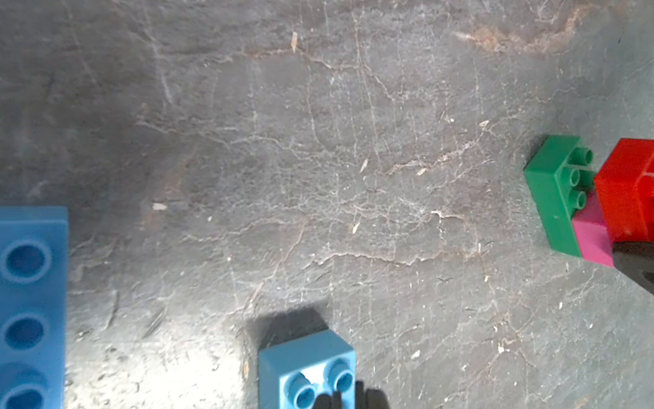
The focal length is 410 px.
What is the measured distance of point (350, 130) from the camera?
0.163 metres

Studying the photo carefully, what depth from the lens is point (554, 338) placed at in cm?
27.4

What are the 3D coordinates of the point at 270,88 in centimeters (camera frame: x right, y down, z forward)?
(-1.9, -3.8, 14.3)

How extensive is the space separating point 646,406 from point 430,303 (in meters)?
0.343

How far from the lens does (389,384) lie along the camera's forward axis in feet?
0.645

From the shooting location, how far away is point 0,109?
107 mm

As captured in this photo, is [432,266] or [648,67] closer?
[432,266]

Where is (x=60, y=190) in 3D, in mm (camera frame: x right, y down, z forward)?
(-73, -4, 117)

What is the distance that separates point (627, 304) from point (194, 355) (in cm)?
34.8

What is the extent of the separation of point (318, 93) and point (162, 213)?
0.067 m

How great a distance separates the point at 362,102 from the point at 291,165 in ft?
0.128

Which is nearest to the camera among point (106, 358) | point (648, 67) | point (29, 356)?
point (29, 356)

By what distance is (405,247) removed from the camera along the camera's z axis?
0.189 metres

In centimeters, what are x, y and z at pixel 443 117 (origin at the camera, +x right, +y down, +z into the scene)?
(5.5, -3.8, 18.9)

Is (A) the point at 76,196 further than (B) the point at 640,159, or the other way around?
(B) the point at 640,159

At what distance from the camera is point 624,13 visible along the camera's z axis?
263 mm

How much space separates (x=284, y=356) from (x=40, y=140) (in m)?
0.100

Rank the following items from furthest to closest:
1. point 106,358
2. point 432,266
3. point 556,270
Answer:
1. point 556,270
2. point 432,266
3. point 106,358

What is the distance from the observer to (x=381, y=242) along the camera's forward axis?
0.181 meters

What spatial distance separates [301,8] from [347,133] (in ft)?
0.152

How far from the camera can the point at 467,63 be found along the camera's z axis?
0.192m

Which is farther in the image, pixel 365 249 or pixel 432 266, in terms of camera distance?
pixel 432 266

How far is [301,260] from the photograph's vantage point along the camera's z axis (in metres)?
0.161
